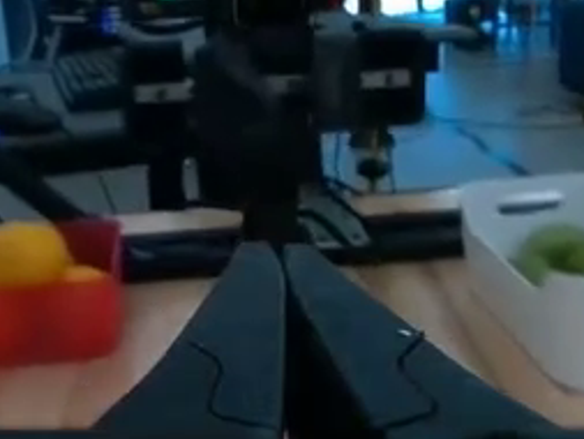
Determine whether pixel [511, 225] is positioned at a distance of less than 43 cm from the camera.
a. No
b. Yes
a.
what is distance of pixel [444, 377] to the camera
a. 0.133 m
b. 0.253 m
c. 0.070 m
c.
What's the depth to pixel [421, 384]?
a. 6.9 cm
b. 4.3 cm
a.
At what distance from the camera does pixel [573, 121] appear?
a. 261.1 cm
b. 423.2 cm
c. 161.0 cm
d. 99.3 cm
b.
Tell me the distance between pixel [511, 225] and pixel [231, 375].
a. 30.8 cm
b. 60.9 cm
b.
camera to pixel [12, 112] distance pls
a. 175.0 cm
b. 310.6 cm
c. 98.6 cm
c.
